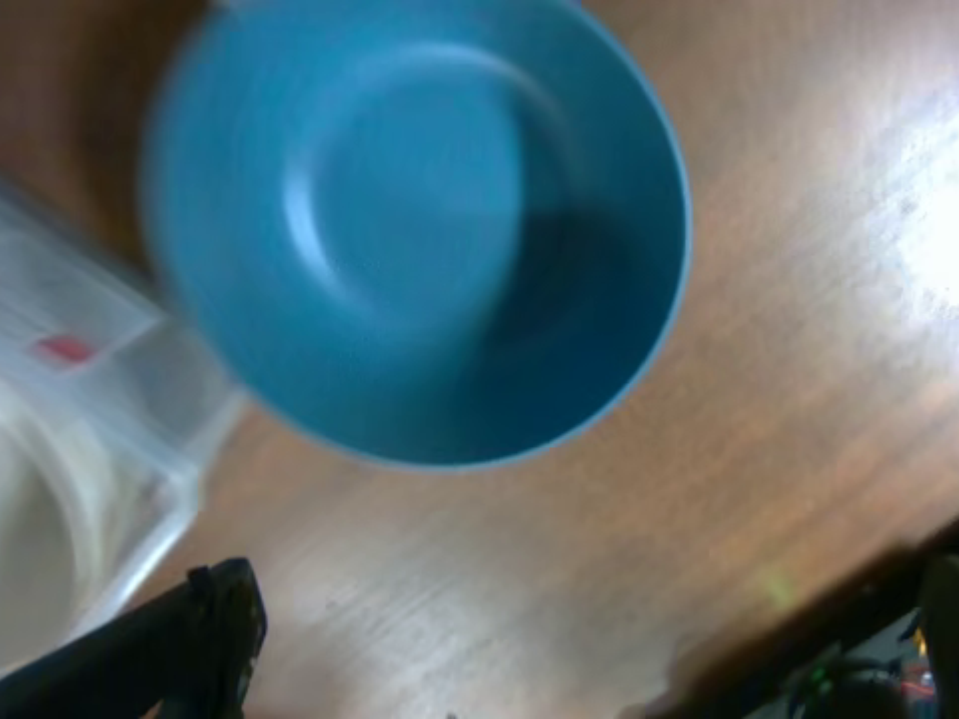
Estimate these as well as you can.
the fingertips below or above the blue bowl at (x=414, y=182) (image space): below
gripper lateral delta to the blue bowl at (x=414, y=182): 0.07 meters left
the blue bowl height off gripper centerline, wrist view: 0.03 meters up
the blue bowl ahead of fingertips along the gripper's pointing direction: 0.19 meters
